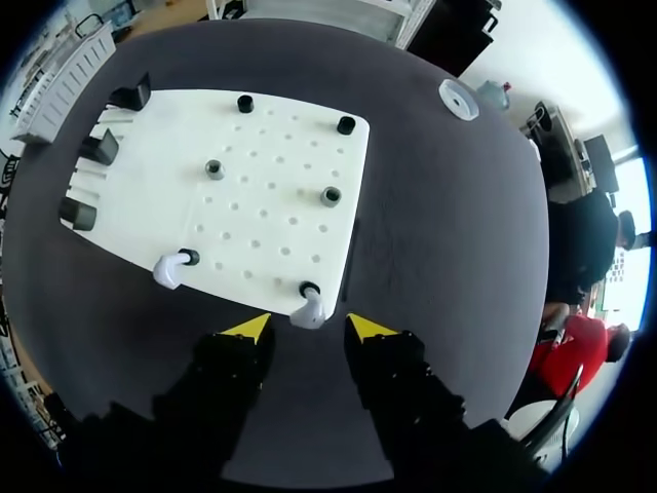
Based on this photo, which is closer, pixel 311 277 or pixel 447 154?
pixel 311 277

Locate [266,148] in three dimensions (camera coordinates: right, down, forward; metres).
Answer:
(-0.036, -0.066, 0.145)

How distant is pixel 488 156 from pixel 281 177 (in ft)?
0.820

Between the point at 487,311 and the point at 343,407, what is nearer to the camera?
the point at 343,407

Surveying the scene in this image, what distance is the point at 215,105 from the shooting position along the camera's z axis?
5.63 inches

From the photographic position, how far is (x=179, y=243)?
12.9 cm

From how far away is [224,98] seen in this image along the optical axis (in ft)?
0.475

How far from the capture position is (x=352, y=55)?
0.587 ft

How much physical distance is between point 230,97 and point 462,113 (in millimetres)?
264

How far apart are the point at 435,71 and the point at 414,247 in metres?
0.264

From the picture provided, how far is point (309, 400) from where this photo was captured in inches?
5.25

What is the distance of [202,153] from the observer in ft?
0.451

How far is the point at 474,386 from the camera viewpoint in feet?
0.512

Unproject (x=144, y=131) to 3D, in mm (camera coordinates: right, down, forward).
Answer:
(-154, -97, 130)

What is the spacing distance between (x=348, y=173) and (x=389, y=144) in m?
0.054

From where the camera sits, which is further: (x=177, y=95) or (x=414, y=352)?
(x=177, y=95)

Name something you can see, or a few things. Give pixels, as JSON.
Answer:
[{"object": "slatted white box", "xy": [64, 70]}]

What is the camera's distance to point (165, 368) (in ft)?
0.389
